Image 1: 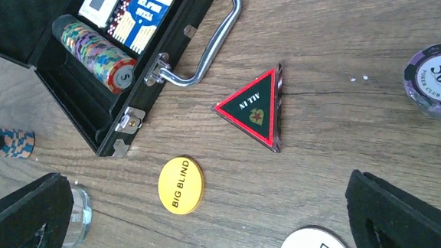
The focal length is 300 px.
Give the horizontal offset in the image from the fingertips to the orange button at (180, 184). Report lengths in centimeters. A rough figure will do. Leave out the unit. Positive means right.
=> -2
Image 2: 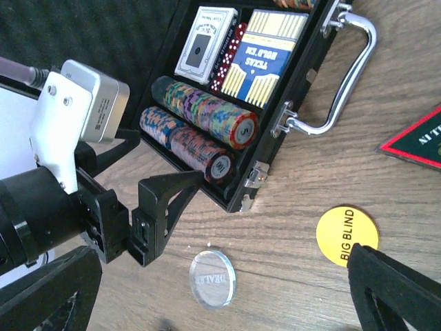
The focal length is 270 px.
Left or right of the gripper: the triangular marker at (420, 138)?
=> right
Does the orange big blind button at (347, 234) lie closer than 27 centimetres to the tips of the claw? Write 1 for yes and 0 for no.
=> 1
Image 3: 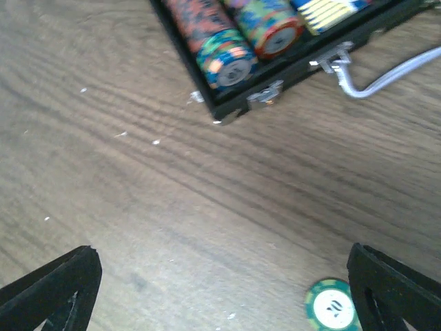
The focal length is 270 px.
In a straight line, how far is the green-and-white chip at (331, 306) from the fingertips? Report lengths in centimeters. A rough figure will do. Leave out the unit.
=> 14
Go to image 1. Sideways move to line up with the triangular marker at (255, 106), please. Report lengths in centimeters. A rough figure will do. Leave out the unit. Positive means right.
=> +4
